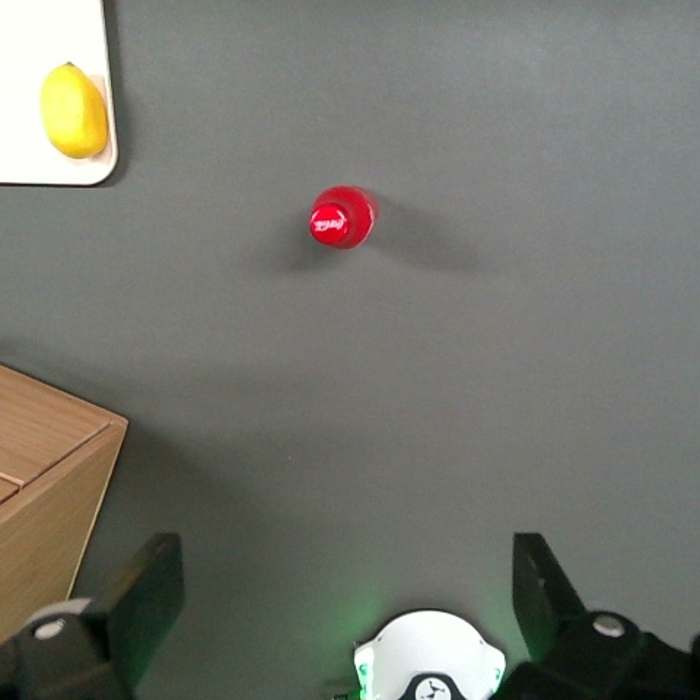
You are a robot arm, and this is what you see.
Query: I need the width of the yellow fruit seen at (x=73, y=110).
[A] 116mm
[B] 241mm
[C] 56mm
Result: [C] 56mm
